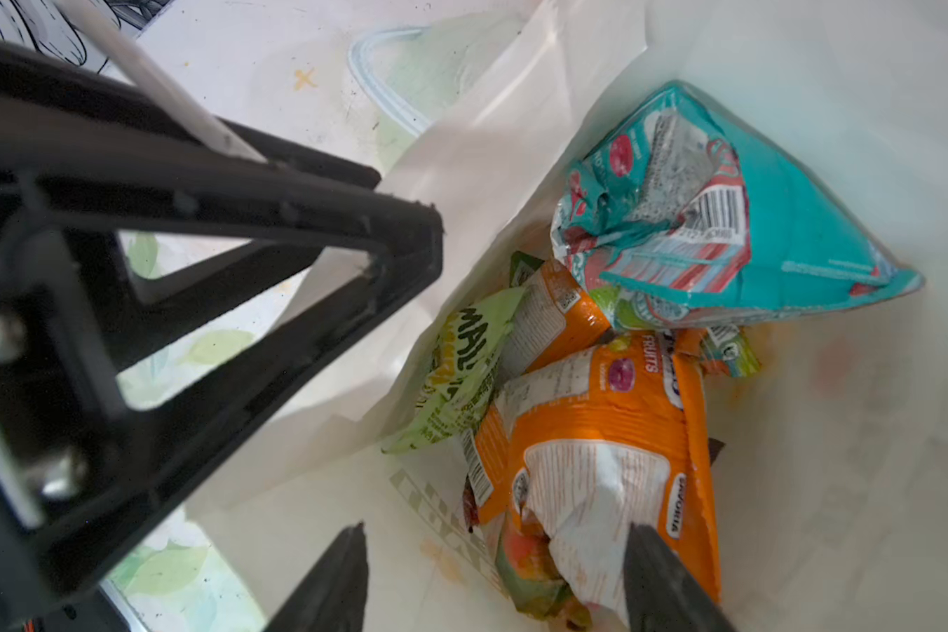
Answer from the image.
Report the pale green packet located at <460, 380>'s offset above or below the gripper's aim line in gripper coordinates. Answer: 5.3cm down
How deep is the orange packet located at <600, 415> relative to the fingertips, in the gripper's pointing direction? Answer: roughly 7.5cm
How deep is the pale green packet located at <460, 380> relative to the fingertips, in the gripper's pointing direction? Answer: roughly 12.1cm
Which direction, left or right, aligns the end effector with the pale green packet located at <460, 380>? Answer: left
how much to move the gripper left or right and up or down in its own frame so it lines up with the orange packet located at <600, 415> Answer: 4.1cm to the right, then 3.3cm down
